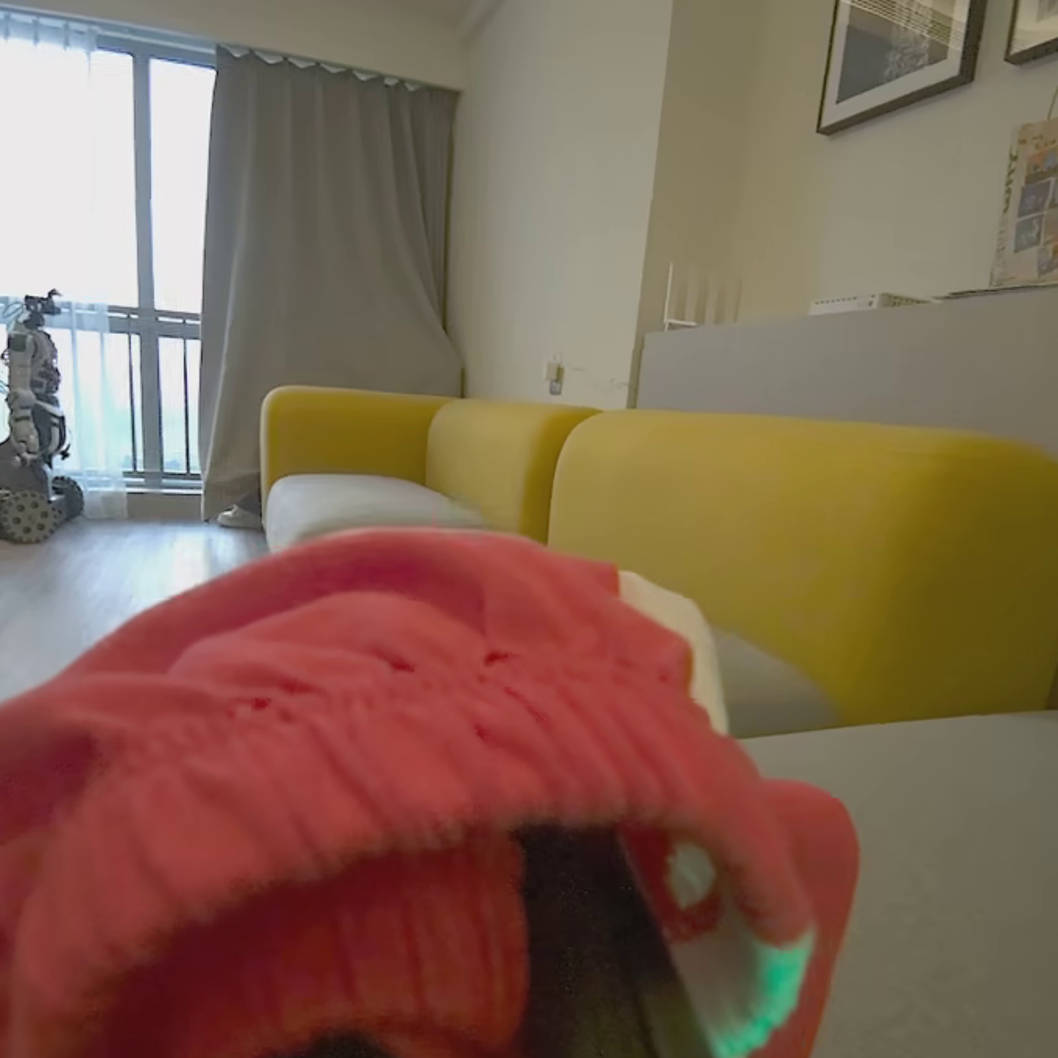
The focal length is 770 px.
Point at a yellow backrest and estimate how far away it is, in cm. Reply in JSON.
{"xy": [873, 543], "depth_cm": 95.4}
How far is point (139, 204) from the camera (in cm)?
352.8
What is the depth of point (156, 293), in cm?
360.2
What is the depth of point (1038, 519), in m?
0.907
